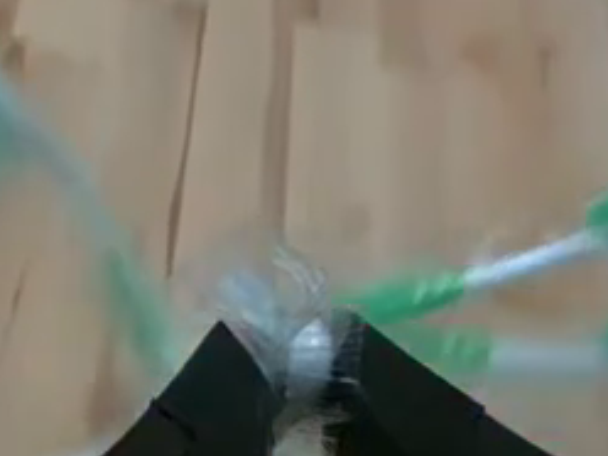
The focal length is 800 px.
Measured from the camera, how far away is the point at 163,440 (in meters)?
0.07

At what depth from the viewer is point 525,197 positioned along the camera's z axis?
1.219ft

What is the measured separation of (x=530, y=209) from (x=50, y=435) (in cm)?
22.8

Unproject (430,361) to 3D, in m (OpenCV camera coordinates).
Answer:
(0.048, 0.052, 0.317)

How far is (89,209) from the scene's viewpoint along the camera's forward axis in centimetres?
31.2

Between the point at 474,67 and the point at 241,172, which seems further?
the point at 474,67

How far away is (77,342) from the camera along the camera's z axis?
28.4cm

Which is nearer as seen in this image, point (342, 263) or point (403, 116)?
point (342, 263)

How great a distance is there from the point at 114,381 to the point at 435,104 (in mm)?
204

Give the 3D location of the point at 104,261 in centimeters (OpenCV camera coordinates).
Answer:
(-7.8, 1.3, 30.3)

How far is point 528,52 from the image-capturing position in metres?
0.42

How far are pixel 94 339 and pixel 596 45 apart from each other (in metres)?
0.31

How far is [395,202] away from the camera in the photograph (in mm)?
353

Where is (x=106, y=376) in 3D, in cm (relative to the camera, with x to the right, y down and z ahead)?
(-7.1, 5.3, 28.1)

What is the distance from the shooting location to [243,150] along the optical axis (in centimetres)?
34.7

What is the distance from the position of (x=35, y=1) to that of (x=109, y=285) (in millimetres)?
152

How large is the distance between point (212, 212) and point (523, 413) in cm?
14.4

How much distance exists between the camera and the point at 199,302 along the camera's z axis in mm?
304

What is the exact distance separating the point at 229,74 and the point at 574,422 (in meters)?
0.21

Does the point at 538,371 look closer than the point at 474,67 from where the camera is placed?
Yes

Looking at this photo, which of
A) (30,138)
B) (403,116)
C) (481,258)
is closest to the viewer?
(30,138)

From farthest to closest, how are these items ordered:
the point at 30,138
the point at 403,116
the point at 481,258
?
the point at 403,116 > the point at 481,258 > the point at 30,138

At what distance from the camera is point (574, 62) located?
428mm
